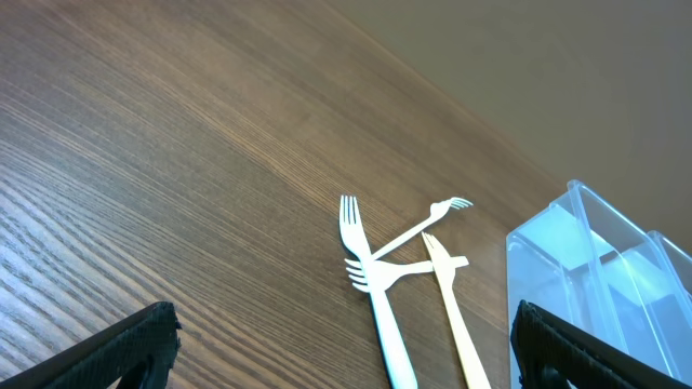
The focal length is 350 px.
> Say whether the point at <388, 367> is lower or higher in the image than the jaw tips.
Lower
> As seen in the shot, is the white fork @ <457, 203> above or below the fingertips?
Above
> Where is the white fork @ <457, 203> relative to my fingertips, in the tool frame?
Right 12.6 centimeters / down 11.1 centimeters / forward 28.1 centimeters
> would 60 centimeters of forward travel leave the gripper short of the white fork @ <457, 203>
No
